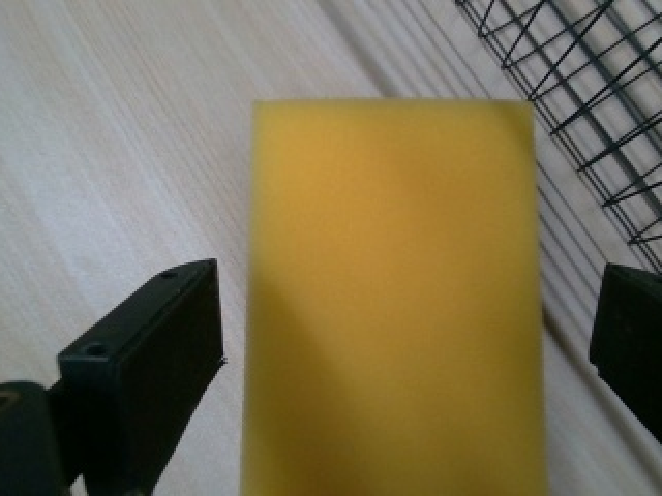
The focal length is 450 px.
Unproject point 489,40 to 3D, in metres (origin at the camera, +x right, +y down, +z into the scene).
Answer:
(0.051, -0.067, 0.141)

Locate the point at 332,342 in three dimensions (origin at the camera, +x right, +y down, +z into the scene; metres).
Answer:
(0.000, 0.019, 0.093)

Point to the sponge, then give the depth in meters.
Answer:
[396, 298], 0.099 meters

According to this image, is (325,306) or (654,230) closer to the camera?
(325,306)

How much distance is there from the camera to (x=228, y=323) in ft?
0.445

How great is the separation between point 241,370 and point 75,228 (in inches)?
2.64

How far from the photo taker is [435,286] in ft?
0.324

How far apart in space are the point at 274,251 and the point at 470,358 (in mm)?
49

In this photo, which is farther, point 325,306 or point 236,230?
point 236,230

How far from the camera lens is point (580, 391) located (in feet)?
0.413

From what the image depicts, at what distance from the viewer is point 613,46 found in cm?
13.8

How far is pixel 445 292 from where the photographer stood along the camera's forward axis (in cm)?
9.8

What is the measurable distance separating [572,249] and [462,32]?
3.05 inches

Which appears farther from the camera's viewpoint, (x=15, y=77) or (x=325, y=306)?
(x=15, y=77)

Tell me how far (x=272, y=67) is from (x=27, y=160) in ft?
0.267

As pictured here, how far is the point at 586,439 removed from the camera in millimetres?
124

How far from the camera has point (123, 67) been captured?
148 mm

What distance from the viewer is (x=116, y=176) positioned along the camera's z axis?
5.65 inches
